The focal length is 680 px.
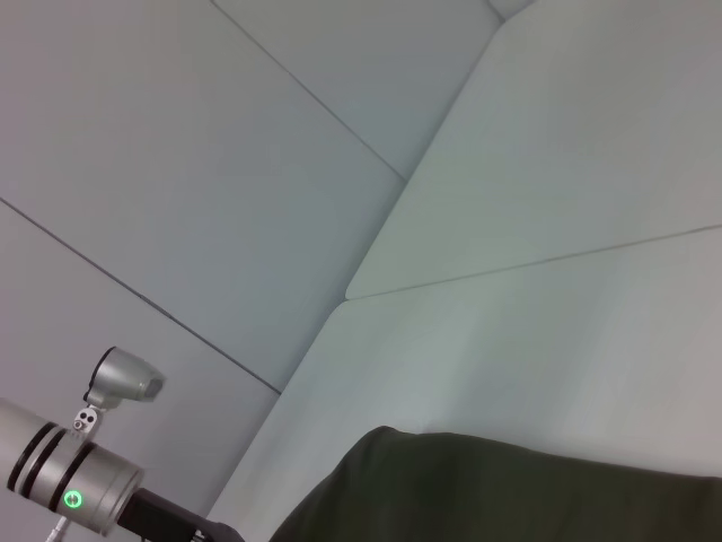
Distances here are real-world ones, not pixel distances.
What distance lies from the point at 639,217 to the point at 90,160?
25.64 inches

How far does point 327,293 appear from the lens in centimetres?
100.3

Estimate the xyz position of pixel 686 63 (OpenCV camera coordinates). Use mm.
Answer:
(297, -196, 644)

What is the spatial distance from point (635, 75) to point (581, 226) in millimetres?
207

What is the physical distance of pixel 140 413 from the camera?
864mm

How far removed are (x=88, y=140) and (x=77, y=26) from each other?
14.6 centimetres

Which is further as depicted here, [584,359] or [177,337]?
[177,337]

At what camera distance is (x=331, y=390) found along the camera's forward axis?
2.669 feet

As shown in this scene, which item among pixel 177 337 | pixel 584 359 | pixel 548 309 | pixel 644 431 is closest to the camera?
pixel 644 431

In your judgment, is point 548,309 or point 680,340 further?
point 548,309

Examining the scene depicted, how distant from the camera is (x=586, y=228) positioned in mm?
604

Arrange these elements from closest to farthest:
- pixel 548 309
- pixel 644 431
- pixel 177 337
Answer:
pixel 644 431, pixel 548 309, pixel 177 337

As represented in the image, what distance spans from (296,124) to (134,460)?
508mm

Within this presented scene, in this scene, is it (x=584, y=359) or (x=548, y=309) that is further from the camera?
(x=548, y=309)

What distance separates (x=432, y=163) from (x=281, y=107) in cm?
23.7

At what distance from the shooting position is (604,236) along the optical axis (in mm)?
576

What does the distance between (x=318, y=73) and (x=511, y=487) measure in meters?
0.733

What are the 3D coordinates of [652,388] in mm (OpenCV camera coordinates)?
(180, 73, 436)

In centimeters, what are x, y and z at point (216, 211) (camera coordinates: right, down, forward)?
(-20.7, -8.5, 93.5)

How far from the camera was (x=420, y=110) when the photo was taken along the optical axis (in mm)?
1105

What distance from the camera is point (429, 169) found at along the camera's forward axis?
1.020 meters

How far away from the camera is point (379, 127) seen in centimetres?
107.0

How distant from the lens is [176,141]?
3.010ft
